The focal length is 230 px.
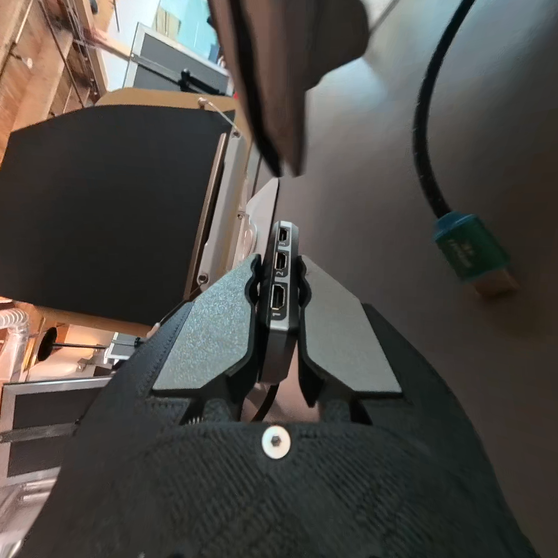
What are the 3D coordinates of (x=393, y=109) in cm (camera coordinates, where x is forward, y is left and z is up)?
(19.2, -9.3, 13.9)

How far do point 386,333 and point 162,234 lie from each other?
281 millimetres

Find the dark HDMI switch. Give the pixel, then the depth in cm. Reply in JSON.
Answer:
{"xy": [279, 302], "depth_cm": 10.5}

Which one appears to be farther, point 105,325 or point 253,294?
point 105,325

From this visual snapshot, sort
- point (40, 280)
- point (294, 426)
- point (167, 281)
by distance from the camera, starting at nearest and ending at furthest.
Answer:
point (294, 426) → point (167, 281) → point (40, 280)

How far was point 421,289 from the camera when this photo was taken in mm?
139

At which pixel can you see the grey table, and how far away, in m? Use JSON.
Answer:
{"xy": [392, 181], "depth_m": 0.176}

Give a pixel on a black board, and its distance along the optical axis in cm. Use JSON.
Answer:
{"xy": [99, 211], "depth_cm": 30.1}

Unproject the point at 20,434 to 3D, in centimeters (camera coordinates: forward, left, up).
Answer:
(53.9, 59.4, -35.9)

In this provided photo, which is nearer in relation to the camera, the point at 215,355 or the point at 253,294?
the point at 215,355

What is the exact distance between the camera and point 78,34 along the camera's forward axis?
4.161 m

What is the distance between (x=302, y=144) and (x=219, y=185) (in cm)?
20.2

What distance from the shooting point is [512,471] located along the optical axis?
0.301 feet

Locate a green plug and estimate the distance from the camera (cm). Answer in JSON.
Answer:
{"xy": [474, 256], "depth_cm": 10.7}

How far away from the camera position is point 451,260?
0.116 metres

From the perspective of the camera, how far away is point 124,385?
0.213 ft

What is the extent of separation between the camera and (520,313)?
0.327ft

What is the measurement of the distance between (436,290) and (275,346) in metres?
0.099

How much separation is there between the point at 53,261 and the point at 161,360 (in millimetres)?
341

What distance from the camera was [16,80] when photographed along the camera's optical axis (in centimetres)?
360.1

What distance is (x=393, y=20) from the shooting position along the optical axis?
216mm
